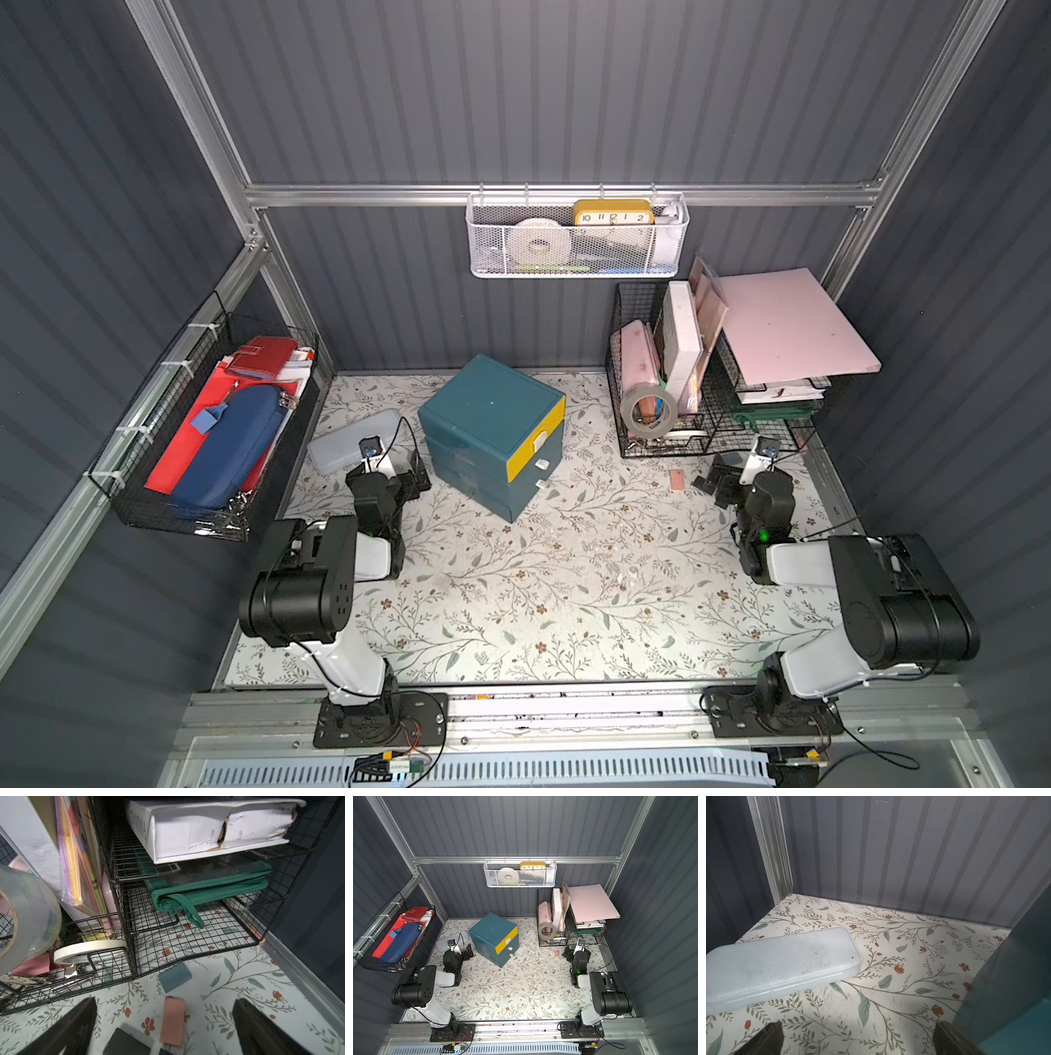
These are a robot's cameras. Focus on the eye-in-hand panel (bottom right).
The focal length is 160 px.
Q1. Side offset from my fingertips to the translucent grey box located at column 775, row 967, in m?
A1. Left by 0.104 meters.

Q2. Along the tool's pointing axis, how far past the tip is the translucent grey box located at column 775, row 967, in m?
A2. Around 0.108 meters.

